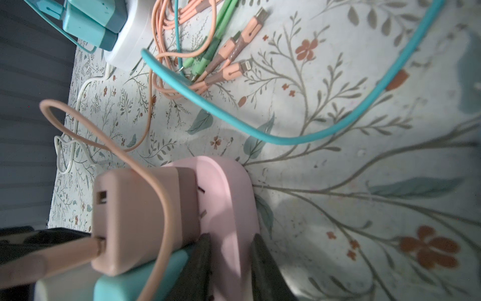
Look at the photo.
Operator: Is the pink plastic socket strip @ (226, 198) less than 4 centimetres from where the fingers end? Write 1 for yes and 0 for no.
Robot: 1
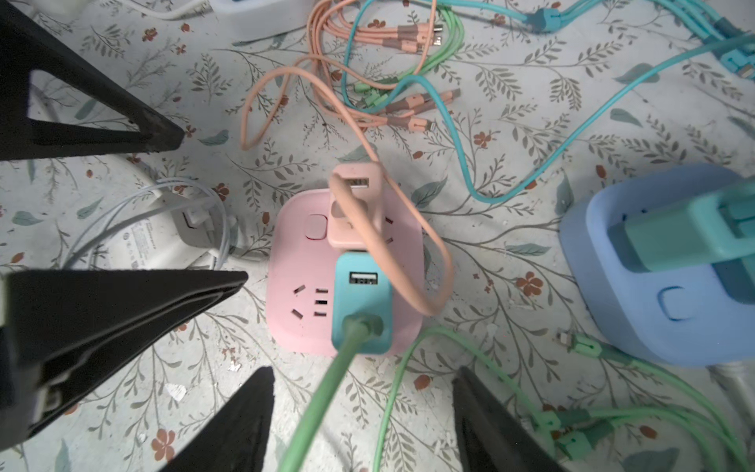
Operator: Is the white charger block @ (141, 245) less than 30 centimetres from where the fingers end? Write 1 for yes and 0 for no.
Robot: 1
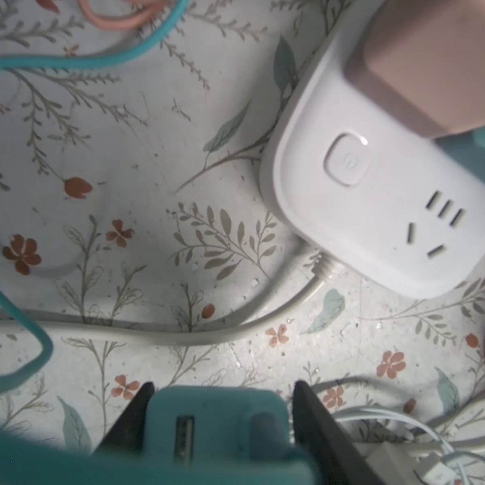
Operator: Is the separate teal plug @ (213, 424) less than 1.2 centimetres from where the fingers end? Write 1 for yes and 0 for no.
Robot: 0
